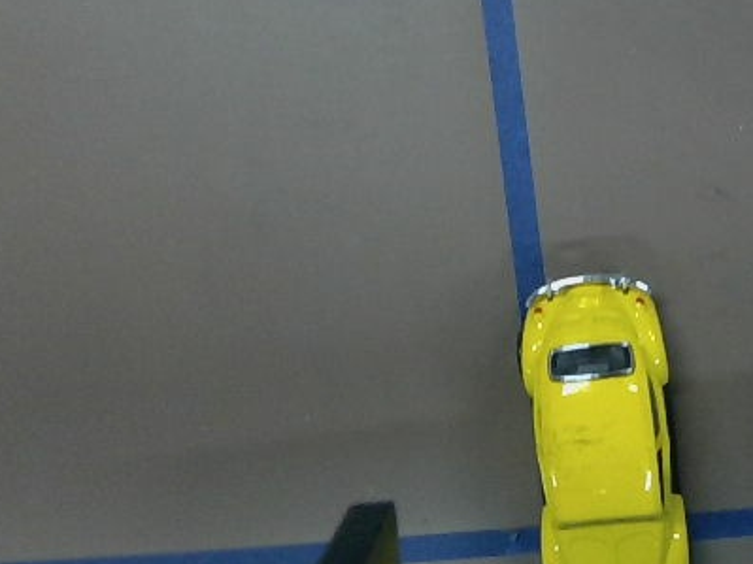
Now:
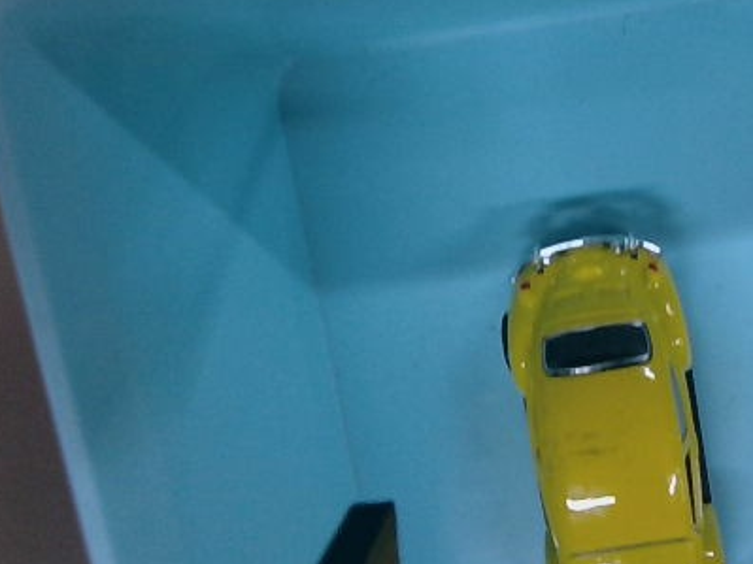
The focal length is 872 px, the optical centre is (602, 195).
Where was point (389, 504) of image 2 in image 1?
on the gripper
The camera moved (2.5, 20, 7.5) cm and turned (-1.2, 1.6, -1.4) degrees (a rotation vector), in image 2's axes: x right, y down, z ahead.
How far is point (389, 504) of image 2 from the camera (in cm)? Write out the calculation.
Same point in image 1: it moves with the camera, so can't triangulate
Depth: about 14.3 cm
